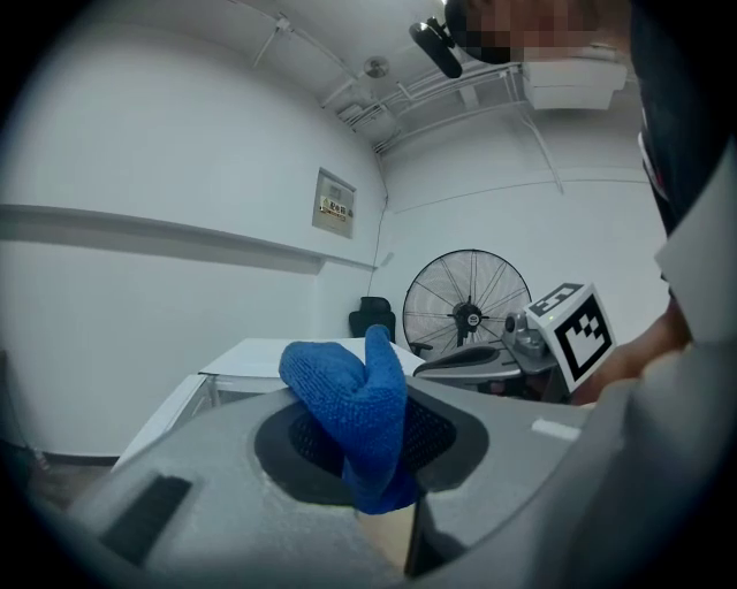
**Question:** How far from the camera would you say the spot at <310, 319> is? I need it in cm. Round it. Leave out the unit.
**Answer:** 140

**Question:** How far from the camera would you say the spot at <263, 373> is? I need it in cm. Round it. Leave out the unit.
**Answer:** 25

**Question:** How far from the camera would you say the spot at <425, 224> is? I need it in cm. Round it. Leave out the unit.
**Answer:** 161

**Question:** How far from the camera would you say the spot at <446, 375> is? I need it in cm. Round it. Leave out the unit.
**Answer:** 14

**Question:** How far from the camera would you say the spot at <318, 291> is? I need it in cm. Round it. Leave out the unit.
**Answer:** 144

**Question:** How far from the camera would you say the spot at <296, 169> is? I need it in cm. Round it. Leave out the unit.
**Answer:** 109

